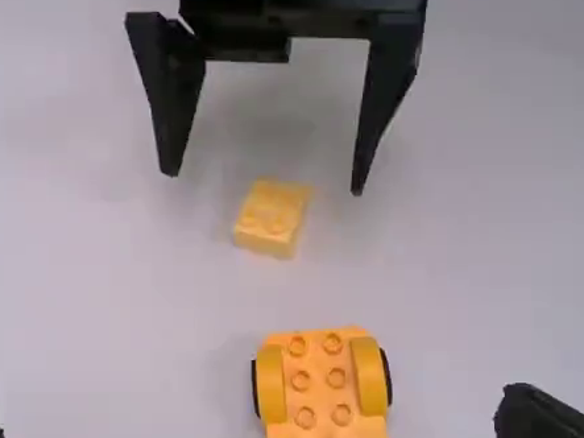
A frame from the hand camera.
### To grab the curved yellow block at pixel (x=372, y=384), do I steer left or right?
right

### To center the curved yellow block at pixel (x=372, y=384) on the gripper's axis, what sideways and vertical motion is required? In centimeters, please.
5.2 to the right / 8.3 down

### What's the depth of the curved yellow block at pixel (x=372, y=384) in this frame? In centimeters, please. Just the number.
21.7

